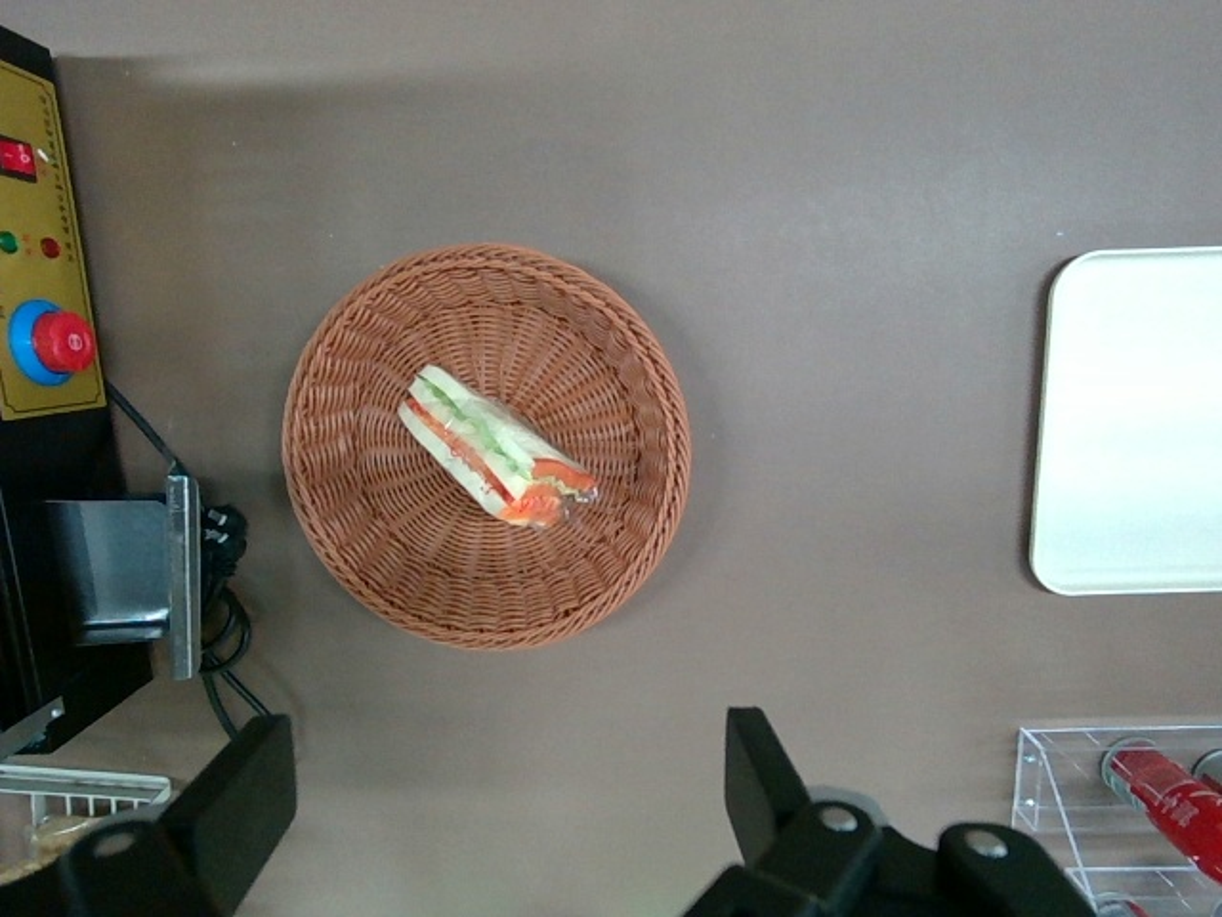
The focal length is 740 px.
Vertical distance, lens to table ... 575 millimeters
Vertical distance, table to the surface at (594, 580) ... 37 millimeters
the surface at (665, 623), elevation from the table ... 0 millimeters
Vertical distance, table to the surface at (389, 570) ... 33 millimeters
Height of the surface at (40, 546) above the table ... 98 millimeters
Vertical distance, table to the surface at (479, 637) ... 54 millimeters
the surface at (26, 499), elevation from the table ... 103 millimeters
